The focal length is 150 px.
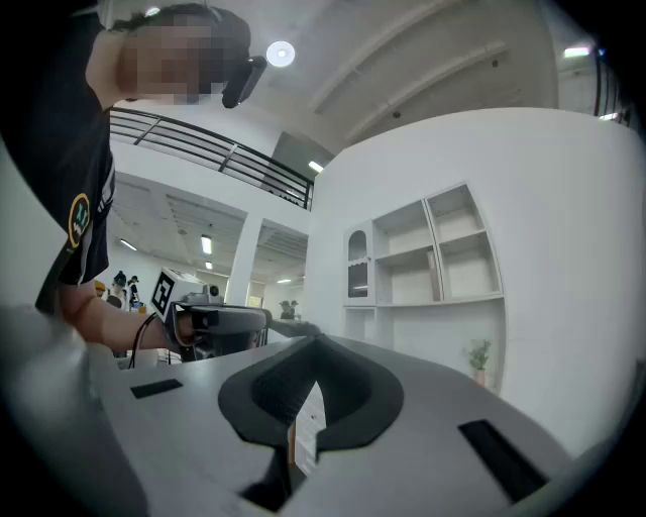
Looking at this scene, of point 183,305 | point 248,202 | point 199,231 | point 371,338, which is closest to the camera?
point 183,305

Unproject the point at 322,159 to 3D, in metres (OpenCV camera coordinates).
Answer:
(0.016, -2.876, 3.825)

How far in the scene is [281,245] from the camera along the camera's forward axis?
10.047 feet

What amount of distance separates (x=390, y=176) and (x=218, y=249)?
148.62 inches

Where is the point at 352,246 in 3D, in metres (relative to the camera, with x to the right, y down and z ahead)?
(0.243, -0.114, 1.187)

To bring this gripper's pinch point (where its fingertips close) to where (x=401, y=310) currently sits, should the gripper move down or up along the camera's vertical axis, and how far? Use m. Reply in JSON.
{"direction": "down", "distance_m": 0.298}

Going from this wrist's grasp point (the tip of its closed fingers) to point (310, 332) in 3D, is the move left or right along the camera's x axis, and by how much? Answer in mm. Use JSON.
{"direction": "left", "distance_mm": 94}

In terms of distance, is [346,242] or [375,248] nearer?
[375,248]

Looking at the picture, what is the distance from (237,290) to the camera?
5.080ft

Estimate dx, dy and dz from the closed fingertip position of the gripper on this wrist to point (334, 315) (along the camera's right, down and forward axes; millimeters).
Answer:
(135, 494, 1379)

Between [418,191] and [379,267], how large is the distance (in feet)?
2.486

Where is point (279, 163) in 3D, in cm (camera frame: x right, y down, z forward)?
(-76.2, -175.0, 239.5)

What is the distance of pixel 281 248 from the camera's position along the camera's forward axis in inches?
126.19

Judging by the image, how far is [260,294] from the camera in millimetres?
5682

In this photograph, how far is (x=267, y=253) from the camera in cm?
350.5

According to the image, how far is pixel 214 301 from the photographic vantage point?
207mm

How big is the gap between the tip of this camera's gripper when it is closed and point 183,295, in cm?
19.0

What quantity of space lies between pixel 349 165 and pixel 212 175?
1.844m

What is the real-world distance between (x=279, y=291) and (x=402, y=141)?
5.360m

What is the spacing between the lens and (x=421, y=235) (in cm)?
99.7

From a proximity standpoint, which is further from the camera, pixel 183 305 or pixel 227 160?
pixel 227 160

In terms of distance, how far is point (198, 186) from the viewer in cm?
142.1

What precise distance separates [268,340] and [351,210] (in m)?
1.577

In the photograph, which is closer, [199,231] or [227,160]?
[227,160]

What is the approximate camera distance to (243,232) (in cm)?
170.2

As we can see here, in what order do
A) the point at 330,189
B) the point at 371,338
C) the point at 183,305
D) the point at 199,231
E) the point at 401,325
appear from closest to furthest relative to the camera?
the point at 183,305, the point at 401,325, the point at 371,338, the point at 330,189, the point at 199,231

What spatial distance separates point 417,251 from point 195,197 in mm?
2322
